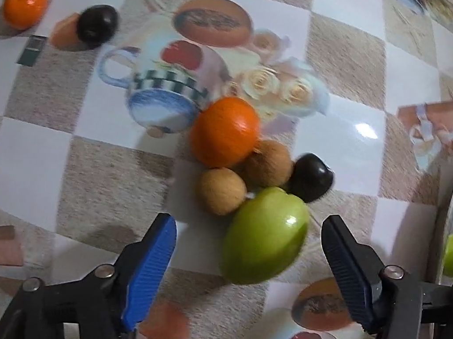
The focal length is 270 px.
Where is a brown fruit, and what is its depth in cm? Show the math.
Location: (220, 188)
Edges: (203, 173), (237, 207)
Apparent span = sqrt((237 - 203)^2 + (207 - 173)^2) = 48 px
Actual span: about 2.4 cm
Depth = focal length * actual span / apparent span = 270 * 2.4 / 48 = 13.5 cm
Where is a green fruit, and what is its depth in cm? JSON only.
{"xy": [264, 238], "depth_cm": 11.3}
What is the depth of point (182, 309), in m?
0.132
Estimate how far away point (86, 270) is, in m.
0.126
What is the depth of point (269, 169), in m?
0.134
